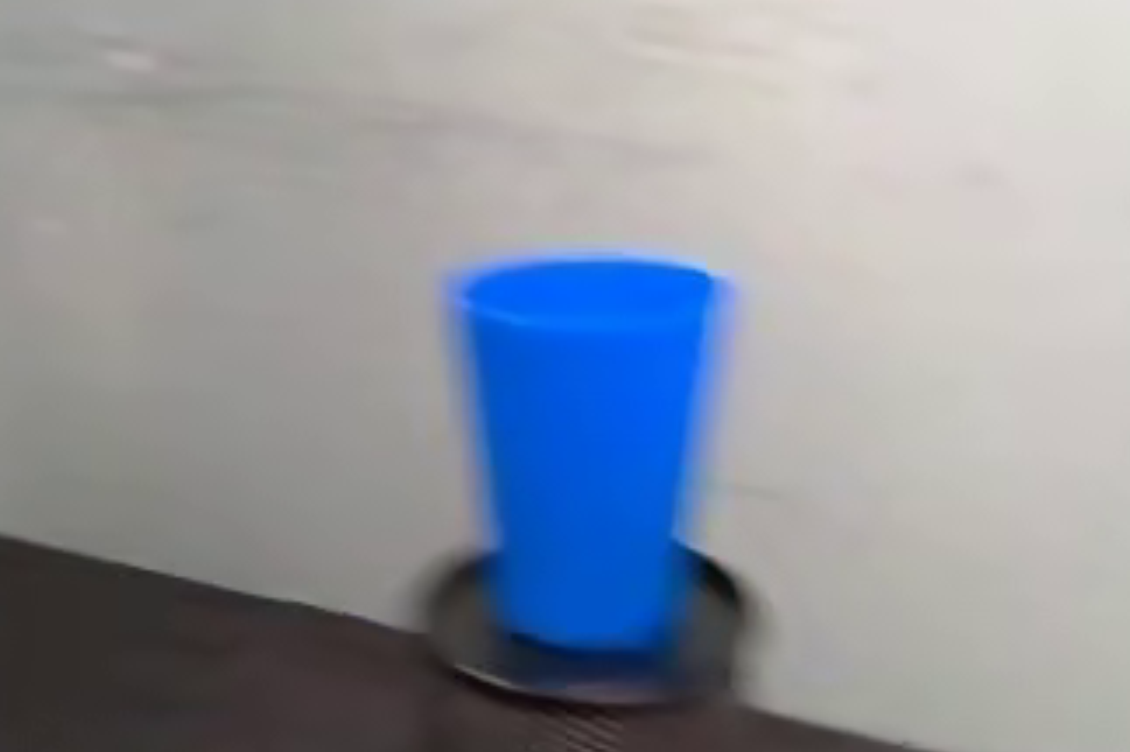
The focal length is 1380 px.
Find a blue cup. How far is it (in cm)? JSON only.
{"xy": [589, 348], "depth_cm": 28.7}
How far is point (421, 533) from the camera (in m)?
0.882
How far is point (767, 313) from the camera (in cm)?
73.4
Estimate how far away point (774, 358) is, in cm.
74.0
